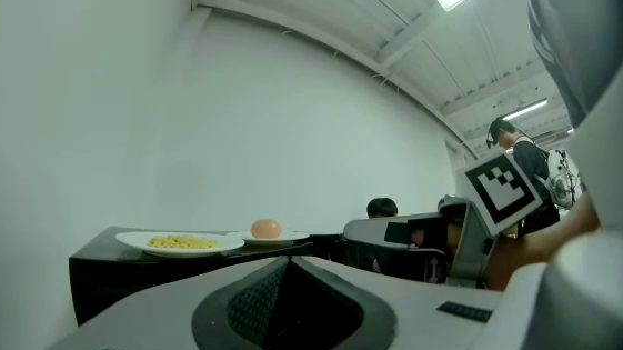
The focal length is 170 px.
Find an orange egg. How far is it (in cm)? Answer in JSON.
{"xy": [265, 228], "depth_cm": 27.4}
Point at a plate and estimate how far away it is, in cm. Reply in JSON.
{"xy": [179, 253], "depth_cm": 12.1}
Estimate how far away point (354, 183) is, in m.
1.21
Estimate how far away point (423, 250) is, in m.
0.11
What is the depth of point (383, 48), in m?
1.47
